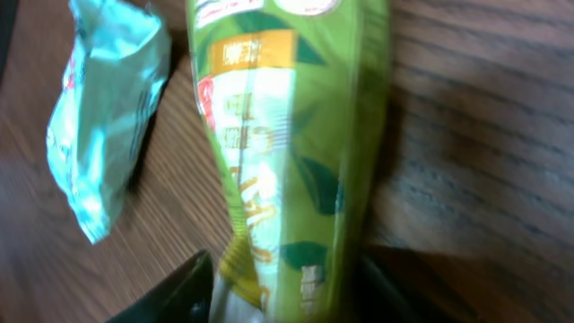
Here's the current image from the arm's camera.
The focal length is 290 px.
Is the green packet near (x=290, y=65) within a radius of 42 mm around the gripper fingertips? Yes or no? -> no
